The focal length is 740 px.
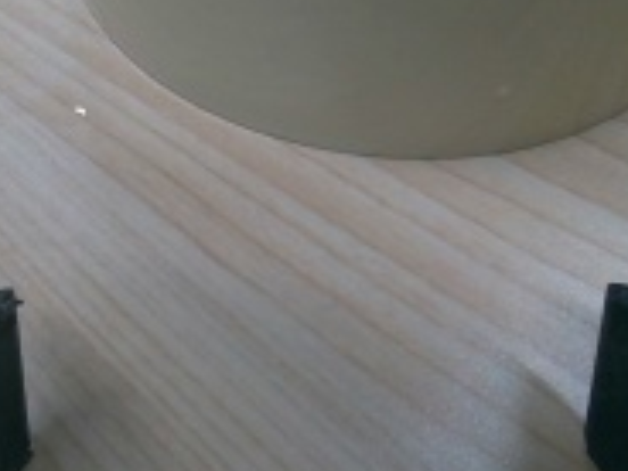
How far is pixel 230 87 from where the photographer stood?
0.122m

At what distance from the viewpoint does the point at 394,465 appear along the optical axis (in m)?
0.100

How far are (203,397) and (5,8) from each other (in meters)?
0.089

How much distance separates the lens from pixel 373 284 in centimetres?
11.5

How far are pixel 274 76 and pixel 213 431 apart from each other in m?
0.055

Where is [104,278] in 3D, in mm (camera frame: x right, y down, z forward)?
(-32, 7, 112)

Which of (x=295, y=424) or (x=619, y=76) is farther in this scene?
(x=619, y=76)

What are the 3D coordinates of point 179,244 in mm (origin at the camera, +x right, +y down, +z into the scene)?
(-21, 1, 116)

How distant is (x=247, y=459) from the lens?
0.325 feet

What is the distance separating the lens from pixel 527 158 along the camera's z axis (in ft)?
0.426

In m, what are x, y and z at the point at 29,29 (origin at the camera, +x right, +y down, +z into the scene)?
(-0.054, -0.039, 0.138)

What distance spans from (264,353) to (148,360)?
17 millimetres

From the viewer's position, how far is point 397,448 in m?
0.101

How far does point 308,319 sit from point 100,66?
0.206 ft

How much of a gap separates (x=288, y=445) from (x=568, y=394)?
0.133 feet

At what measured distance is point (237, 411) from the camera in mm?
102

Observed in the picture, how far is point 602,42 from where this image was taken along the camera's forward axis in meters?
0.112

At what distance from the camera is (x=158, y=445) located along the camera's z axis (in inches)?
3.89

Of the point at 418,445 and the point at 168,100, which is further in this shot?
the point at 168,100

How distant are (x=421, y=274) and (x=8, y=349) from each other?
2.50 inches

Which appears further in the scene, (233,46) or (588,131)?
(588,131)
